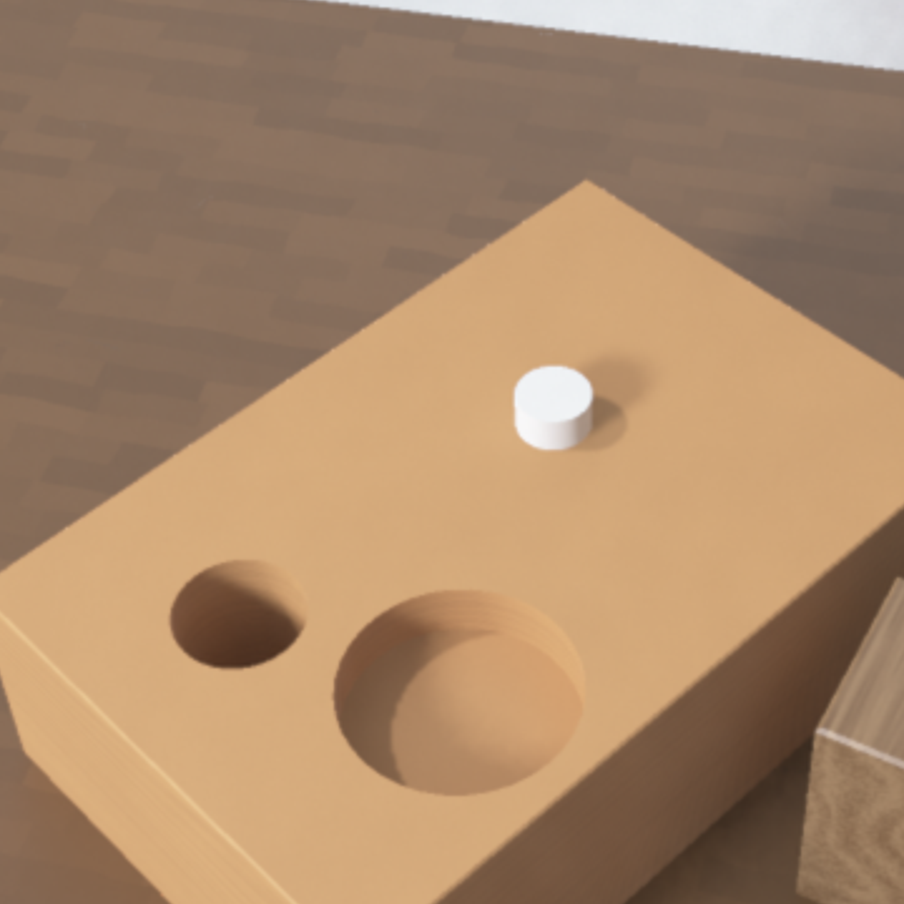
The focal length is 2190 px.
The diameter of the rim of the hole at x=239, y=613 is 3 cm.
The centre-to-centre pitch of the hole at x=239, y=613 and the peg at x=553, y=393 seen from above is 8 cm.
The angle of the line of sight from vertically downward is 43 deg.
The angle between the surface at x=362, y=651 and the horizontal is 88 deg.
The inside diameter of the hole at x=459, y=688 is 5 cm.
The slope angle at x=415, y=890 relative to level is 0 deg.
